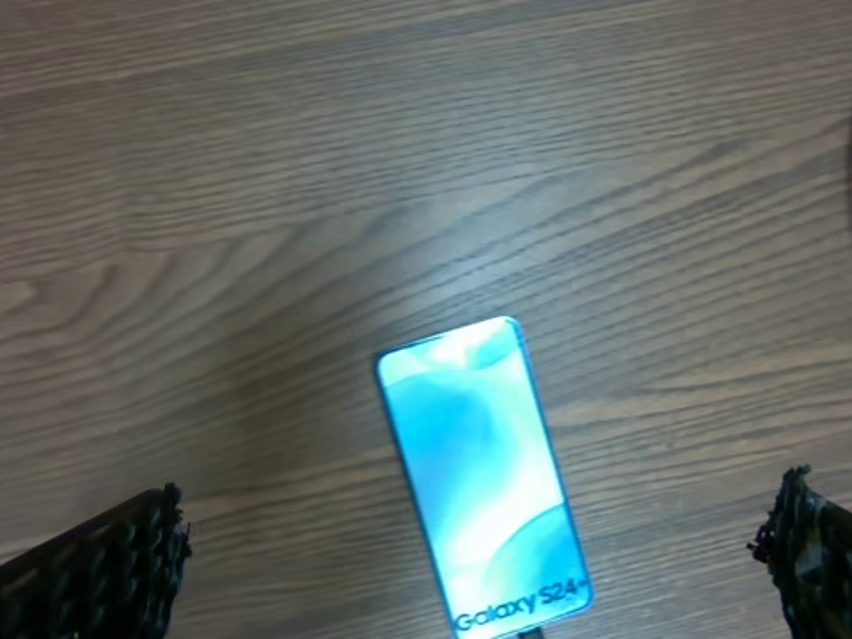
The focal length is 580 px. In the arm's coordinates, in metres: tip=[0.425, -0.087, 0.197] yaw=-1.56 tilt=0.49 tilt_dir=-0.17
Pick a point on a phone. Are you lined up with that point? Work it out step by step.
Phone: pixel (455, 378)
Spot straight below the gripper: (418, 397)
Gap right in the picture ≈ 0.017 m
Gap up in the picture ≈ 0.009 m
Picture right, in the arm's axes = (cos(yaw), sin(yaw)) = (cos(-1.56), sin(-1.56)) = (0.011, -1.000)
Picture up, in the arm's axes = (-sin(yaw), cos(yaw)) = (1.000, 0.011)
Move = gap right · picture right + gap up · picture up = 0.017 · (0.011, -1.000) + 0.009 · (1.000, 0.011) = (0.009, -0.017) m
Target = tip + move = (0.425, -0.087) + (0.009, -0.017) = (0.434, -0.104) m
Length of the move = √(0.009² + (-0.017)²) = 0.019 m
Lined up (within 0.02 m)? 0.019 < 0.02, so yes
